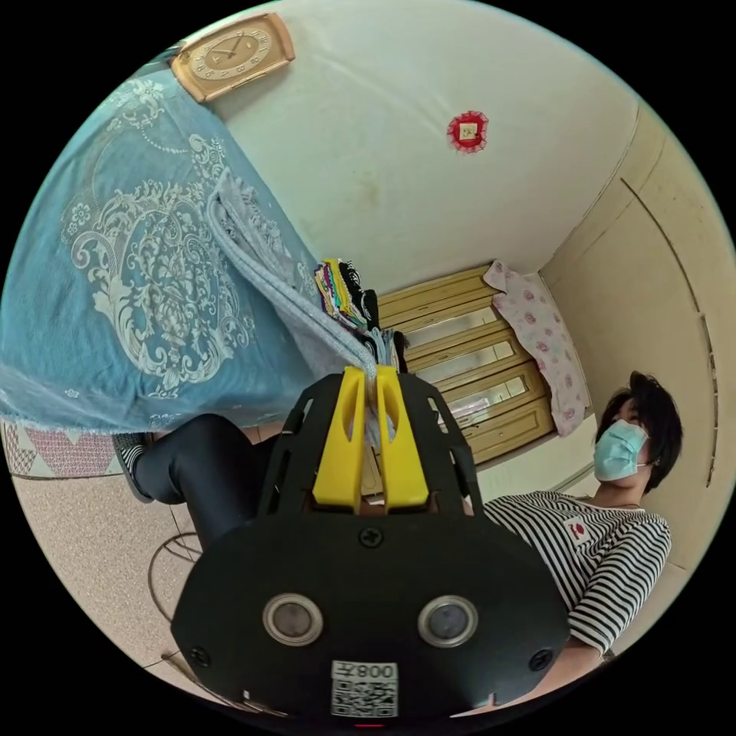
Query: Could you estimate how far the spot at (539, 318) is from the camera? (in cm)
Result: 152.2 centimeters
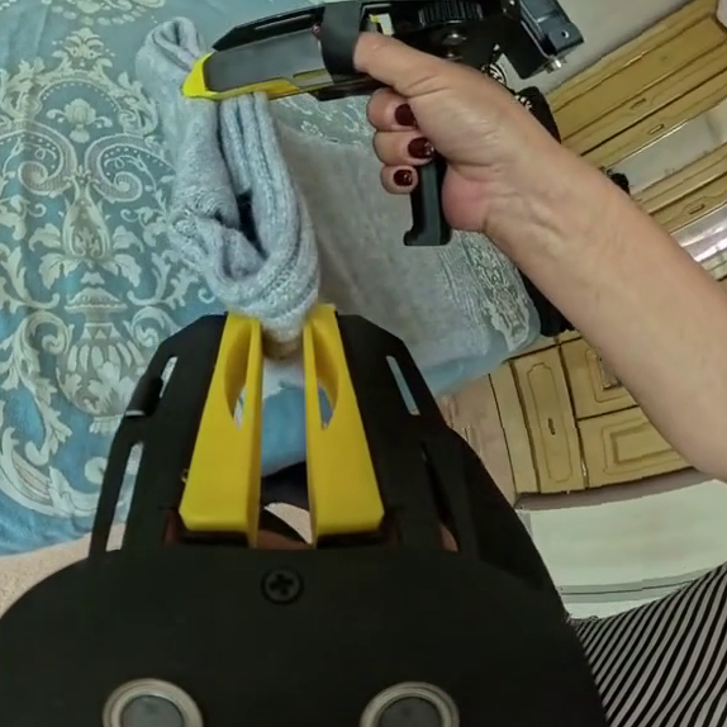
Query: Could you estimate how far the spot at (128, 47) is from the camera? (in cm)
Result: 21.4 centimeters
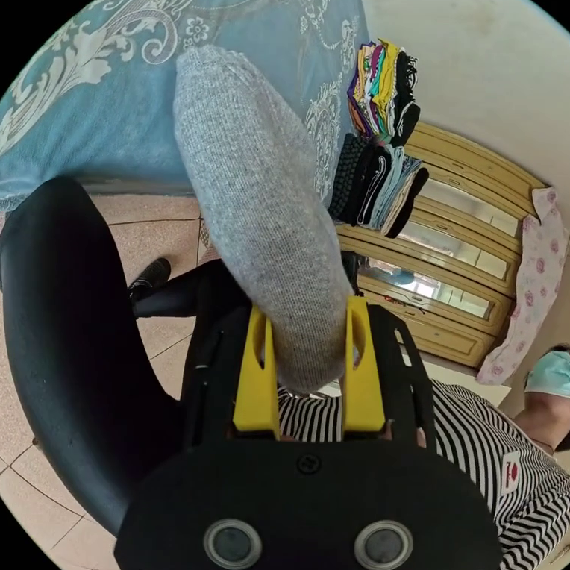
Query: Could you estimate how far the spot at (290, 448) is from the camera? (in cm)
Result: 4.6 centimeters
